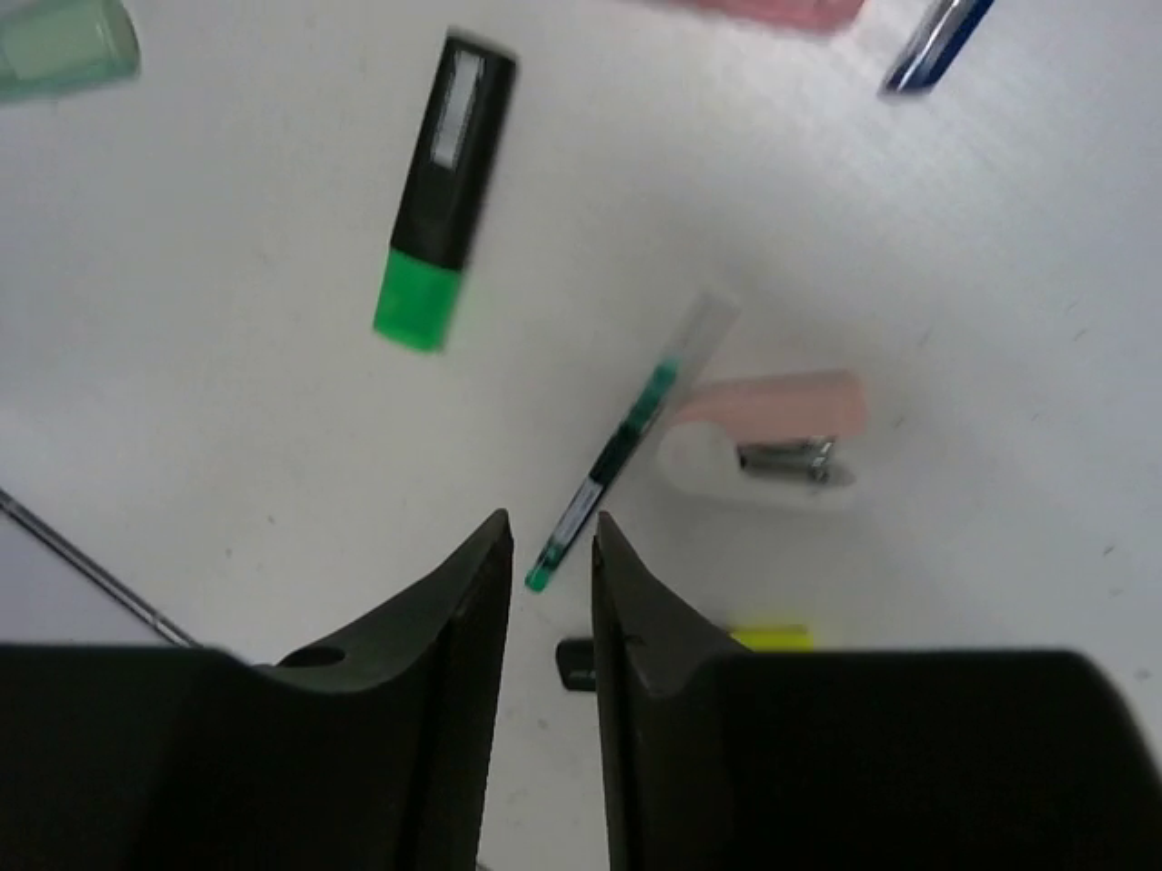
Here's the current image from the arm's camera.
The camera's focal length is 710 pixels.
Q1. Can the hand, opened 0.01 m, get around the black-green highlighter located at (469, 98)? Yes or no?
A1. No

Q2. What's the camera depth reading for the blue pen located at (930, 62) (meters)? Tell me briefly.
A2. Depth: 0.199 m.

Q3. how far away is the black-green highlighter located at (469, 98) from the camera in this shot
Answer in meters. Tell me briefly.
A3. 0.226 m from the camera.

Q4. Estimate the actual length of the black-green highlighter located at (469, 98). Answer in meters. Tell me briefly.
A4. 0.102 m or so.

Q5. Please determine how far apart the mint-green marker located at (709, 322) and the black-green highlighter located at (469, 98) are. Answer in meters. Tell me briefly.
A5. About 0.107 m.

